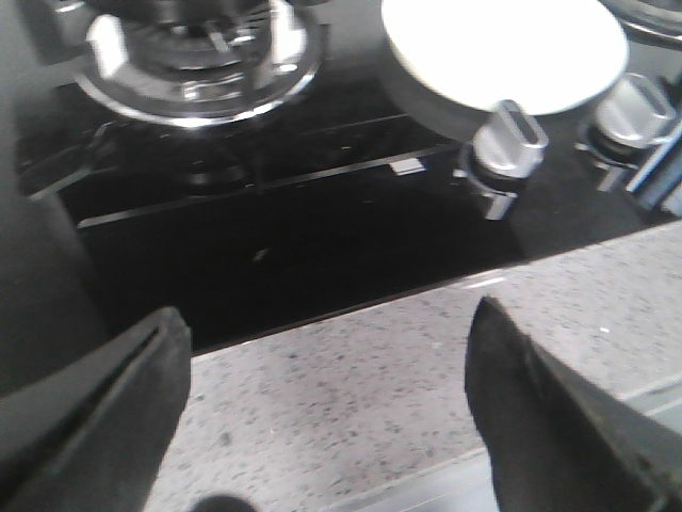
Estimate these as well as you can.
- closer to camera (point (12, 382) vs point (242, 249)): point (12, 382)
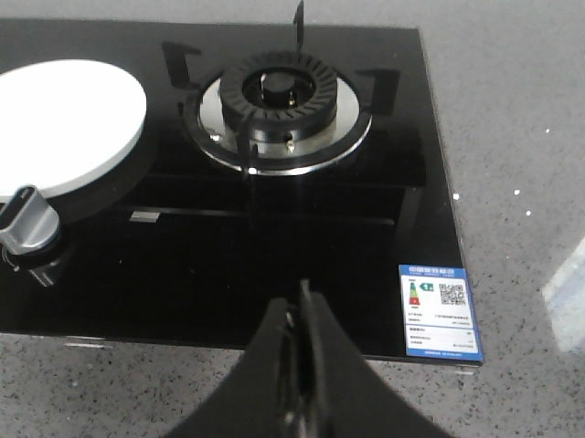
- closer to camera (point (498, 163) vs point (313, 299)): point (313, 299)
